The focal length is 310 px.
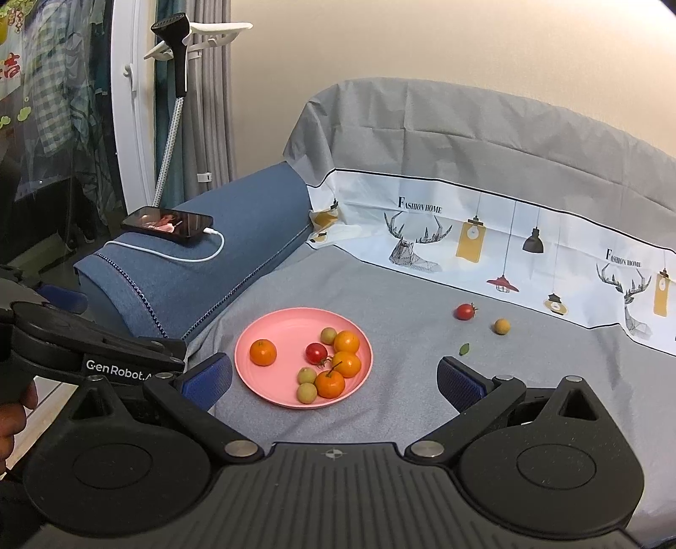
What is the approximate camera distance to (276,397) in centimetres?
39.6

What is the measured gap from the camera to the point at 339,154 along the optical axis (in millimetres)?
785

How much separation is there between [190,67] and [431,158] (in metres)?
0.733

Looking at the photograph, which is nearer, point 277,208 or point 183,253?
point 183,253

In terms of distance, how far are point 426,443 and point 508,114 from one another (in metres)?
0.845

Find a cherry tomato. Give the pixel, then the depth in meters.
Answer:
(316,353), 0.443 meters

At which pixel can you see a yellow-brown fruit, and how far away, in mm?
[502,326], 515 mm

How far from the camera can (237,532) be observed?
3.5 centimetres

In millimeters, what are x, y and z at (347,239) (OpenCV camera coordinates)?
(29, -113, 785)

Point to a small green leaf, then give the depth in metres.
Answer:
(464,349), 0.488 metres

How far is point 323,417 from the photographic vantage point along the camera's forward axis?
0.379 metres

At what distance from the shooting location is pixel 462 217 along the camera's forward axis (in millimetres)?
739

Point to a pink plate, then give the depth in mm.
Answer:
(279,330), 500 mm

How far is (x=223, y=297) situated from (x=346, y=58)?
821 mm

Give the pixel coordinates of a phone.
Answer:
[168,223]

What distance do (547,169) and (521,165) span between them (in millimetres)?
75

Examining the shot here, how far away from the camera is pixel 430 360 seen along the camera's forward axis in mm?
472

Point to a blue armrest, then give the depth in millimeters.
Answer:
(237, 228), 542 millimeters

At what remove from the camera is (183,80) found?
680 millimetres

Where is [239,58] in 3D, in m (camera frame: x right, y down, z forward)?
(-0.363, -0.853, 0.934)

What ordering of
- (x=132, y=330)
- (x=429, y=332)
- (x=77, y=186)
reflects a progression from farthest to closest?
1. (x=77, y=186)
2. (x=429, y=332)
3. (x=132, y=330)

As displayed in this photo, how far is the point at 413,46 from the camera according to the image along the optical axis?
0.716 metres

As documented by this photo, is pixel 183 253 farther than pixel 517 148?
No
